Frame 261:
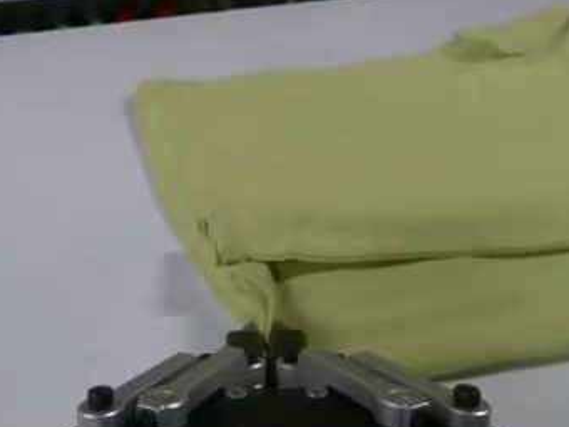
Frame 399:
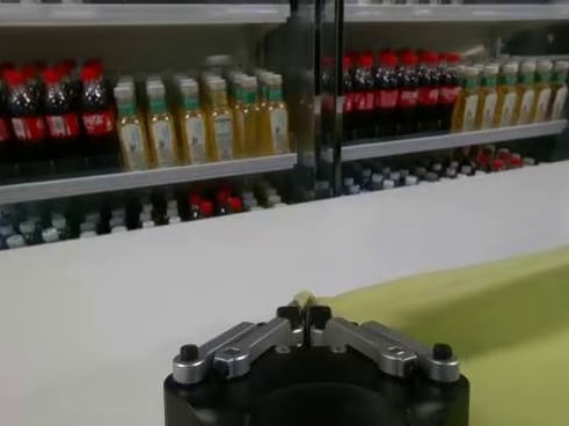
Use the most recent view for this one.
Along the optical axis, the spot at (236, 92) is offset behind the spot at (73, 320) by 26.3 inches.
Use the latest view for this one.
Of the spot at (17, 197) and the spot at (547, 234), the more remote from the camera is the spot at (17, 197).
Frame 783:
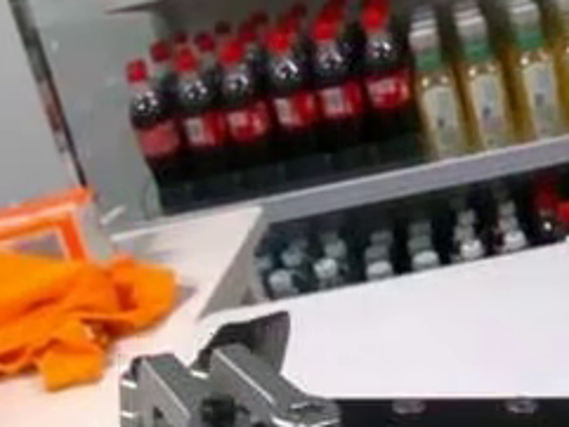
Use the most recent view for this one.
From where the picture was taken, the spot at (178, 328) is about 27.1 inches away.
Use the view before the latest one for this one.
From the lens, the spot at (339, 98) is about 36.1 inches away.
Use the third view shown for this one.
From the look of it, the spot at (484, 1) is 46.7 inches from the camera.
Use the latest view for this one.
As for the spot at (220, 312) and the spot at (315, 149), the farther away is the spot at (315, 149).
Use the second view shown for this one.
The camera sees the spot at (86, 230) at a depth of 37.9 inches.
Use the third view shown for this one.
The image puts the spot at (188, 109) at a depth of 46.0 inches.
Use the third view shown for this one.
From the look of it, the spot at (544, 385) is 17.9 inches from the camera.
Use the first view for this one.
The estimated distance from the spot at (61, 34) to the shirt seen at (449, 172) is 15.0 inches.
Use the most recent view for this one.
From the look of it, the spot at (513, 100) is 43.3 inches from the camera.
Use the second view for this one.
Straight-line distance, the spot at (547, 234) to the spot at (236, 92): 29.8 inches.
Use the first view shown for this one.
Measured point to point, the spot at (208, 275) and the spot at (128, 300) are 1.5 inches apart.
